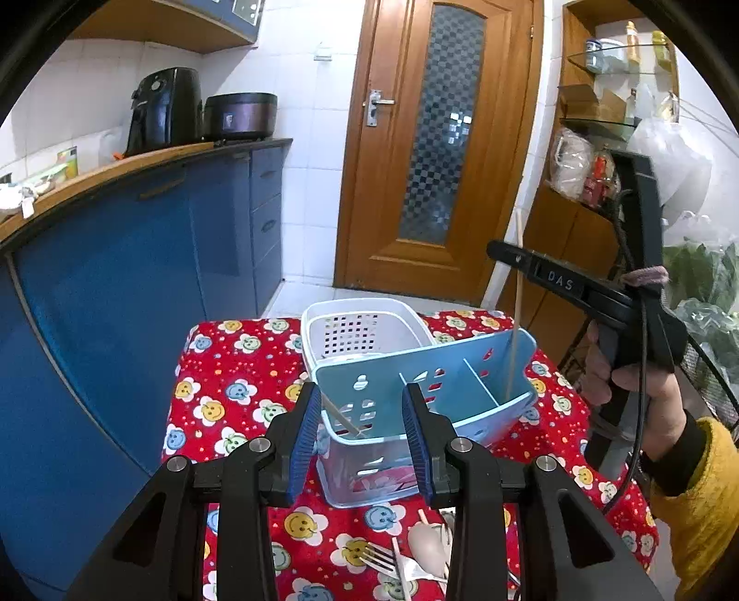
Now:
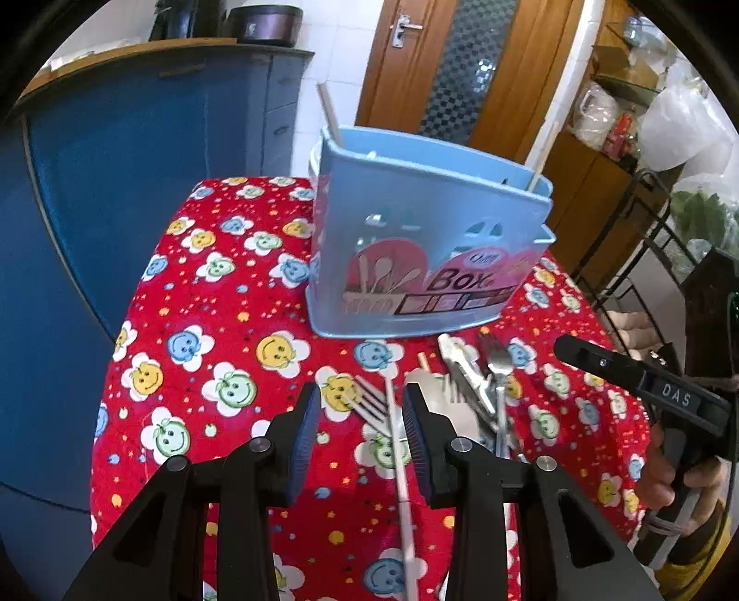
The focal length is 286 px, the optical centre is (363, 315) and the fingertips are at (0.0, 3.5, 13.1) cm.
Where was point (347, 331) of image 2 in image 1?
[357, 501]
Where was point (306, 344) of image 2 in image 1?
[325, 517]
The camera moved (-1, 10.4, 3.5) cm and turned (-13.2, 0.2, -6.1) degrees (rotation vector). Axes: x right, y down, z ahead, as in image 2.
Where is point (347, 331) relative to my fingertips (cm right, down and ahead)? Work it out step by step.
Same point in image 1: (357, 501)
Lens distortion: too large to triangulate
Depth ≈ 22.0 cm
Right of the camera = (x − centre x) × depth ÷ focal length = (347 − 363) × 22.0 ÷ 286 = -1.2 cm
Down from the camera = (y − centre y) × depth ÷ focal length = (331 − 315) × 22.0 ÷ 286 = 1.2 cm
Offset = (right, down, depth) − fingertips = (-1.2, 1.2, 22.0) − (0.0, 3.5, 13.1) = (-1.2, -2.3, 8.9) cm
Between the fingers? no
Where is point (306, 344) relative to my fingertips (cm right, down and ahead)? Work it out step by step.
Same point in image 1: (325, 517)
Lens distortion: too large to triangulate
Depth ≈ 21.2 cm
Right of the camera = (x − centre x) × depth ÷ focal length = (306 − 363) × 21.2 ÷ 286 = -4.2 cm
Down from the camera = (y − centre y) × depth ÷ focal length = (344 − 315) × 21.2 ÷ 286 = 2.1 cm
Offset = (right, down, depth) − fingertips = (-4.2, 2.1, 21.2) − (0.0, 3.5, 13.1) = (-4.2, -1.4, 8.1) cm
Between the fingers? no
